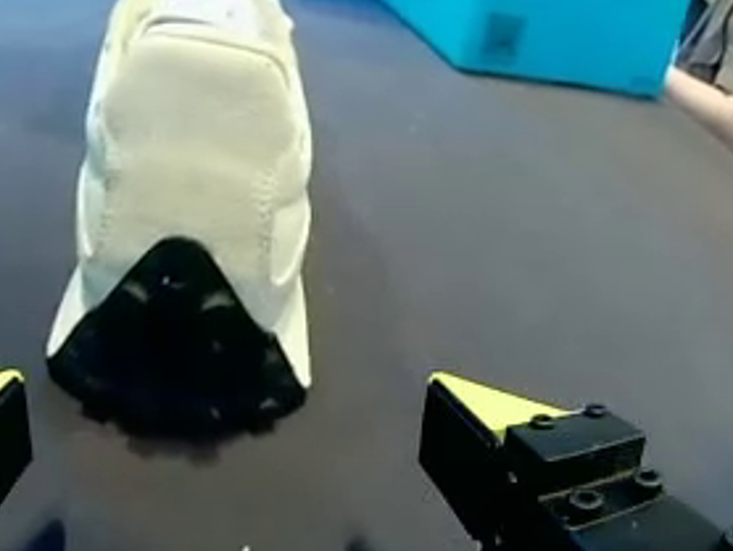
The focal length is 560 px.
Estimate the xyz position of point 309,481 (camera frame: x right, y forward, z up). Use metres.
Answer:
(-0.015, 0.172, -0.067)

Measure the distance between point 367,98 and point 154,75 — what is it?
0.31 meters

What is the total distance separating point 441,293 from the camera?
255 mm

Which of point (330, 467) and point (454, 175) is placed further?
point (454, 175)

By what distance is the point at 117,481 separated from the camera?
0.497 feet

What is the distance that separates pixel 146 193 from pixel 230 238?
0.02m

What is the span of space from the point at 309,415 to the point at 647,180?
1.133 ft

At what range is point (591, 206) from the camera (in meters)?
0.35

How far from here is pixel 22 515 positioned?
0.13 m

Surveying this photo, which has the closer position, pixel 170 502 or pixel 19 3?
pixel 170 502

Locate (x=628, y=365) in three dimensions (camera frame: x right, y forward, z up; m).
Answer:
(0.127, 0.245, -0.046)

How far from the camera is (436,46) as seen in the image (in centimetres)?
52.2

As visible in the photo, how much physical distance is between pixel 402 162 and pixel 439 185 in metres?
0.03

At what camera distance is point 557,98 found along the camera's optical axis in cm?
49.6

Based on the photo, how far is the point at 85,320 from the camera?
0.480ft

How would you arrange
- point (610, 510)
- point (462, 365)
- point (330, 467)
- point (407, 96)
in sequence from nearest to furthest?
point (610, 510) → point (330, 467) → point (462, 365) → point (407, 96)

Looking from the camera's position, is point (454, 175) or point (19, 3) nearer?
point (454, 175)

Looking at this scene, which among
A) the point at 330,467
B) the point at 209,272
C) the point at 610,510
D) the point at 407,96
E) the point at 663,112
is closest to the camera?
the point at 610,510

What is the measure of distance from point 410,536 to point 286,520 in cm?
4.0

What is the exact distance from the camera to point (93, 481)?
149 millimetres

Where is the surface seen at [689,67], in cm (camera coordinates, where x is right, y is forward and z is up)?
(80.0, 110.0, 43.4)

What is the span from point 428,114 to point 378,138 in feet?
0.22

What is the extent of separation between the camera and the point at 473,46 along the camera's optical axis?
1.568 feet
